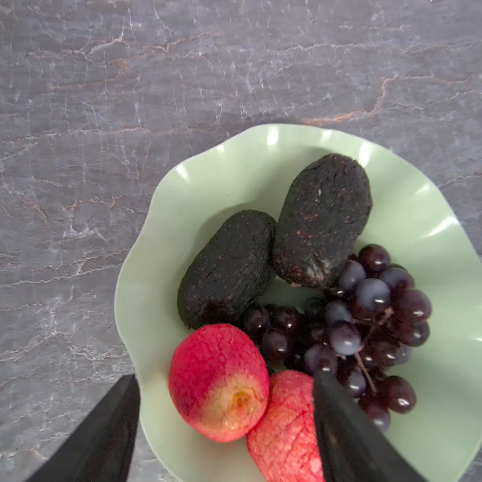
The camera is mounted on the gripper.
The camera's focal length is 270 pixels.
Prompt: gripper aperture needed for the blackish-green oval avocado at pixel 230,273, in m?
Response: Around 0.049 meters

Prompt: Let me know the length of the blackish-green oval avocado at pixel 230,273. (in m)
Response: Around 0.089 meters

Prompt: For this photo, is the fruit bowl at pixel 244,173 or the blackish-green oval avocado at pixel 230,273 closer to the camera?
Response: The blackish-green oval avocado

